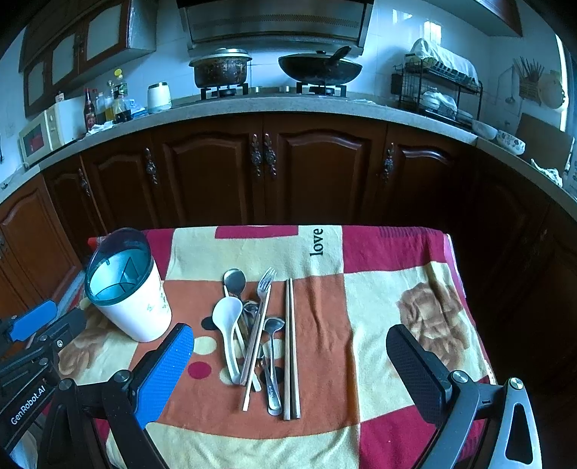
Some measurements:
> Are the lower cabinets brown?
Yes, the lower cabinets are dark brown.
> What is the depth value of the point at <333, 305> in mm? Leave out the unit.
364
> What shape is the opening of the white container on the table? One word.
Round
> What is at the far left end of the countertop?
A white microwave
